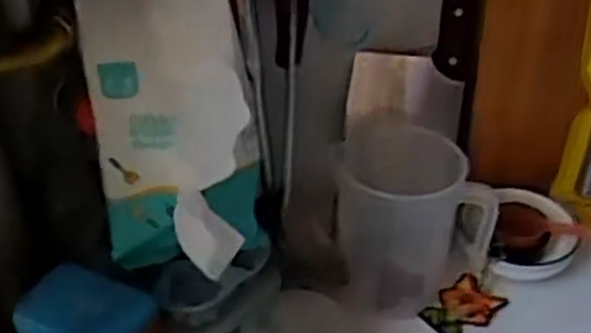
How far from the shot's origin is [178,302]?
2.022ft

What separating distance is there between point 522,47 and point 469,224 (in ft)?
0.558

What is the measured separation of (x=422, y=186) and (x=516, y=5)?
7.12 inches

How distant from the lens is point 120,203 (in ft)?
1.887

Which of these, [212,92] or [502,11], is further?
[502,11]

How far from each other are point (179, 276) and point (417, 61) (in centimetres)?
30.7

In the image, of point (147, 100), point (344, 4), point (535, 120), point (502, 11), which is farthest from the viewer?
point (535, 120)

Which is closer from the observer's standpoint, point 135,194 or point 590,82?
point 135,194

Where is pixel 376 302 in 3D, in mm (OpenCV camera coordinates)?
(72, 122, 737)

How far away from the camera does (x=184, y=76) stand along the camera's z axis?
1.736 feet

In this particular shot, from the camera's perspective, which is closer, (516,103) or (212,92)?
(212,92)

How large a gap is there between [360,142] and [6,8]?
1.161ft

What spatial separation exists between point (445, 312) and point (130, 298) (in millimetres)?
304

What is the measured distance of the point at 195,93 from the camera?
53.2 centimetres

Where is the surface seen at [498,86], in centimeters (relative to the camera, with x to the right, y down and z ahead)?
(18.9, -7.4, 77.3)

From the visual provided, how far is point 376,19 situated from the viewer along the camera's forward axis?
2.338 feet

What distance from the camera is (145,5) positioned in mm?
519

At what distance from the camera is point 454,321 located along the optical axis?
0.742 metres

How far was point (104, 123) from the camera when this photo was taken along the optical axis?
20.70 inches

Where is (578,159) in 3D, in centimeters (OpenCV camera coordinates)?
(26.8, -0.7, 79.0)

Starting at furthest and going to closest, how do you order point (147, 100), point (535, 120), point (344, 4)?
point (535, 120) → point (344, 4) → point (147, 100)

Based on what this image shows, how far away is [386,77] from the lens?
2.501ft

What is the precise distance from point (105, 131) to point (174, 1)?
0.311 ft
